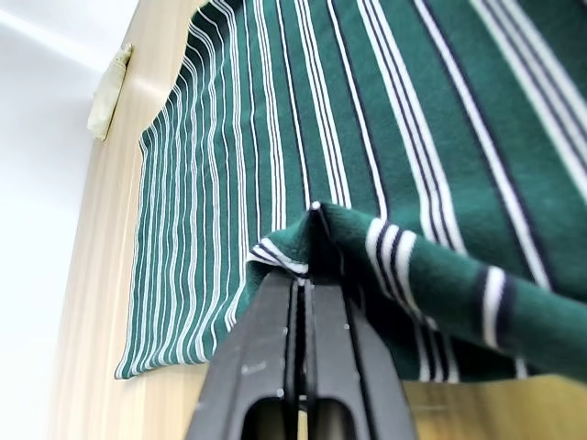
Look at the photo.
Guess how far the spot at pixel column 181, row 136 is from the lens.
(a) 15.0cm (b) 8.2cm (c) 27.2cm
(c) 27.2cm
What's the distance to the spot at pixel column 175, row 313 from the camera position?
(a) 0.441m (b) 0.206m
(b) 0.206m
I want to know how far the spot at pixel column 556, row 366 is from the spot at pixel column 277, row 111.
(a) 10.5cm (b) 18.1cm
(b) 18.1cm
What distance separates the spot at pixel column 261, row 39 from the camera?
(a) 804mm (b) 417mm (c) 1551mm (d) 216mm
(d) 216mm
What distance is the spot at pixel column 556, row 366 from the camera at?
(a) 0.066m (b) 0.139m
(a) 0.066m
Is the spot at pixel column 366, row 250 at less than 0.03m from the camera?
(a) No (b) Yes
(a) No
